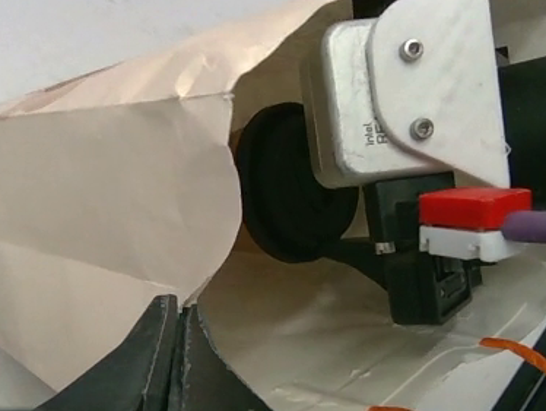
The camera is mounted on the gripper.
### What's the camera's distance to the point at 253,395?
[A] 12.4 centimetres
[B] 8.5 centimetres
[B] 8.5 centimetres

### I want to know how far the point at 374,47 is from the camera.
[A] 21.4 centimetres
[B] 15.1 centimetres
[B] 15.1 centimetres

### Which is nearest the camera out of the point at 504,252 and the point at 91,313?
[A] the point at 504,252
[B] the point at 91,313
[A] the point at 504,252

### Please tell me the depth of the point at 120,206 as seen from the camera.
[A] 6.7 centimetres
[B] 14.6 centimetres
[B] 14.6 centimetres

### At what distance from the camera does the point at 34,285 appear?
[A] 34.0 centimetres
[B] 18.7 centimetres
[B] 18.7 centimetres

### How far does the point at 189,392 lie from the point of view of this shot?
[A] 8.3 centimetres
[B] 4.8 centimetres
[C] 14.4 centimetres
[A] 8.3 centimetres

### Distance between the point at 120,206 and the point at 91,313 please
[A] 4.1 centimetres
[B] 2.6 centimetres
[A] 4.1 centimetres

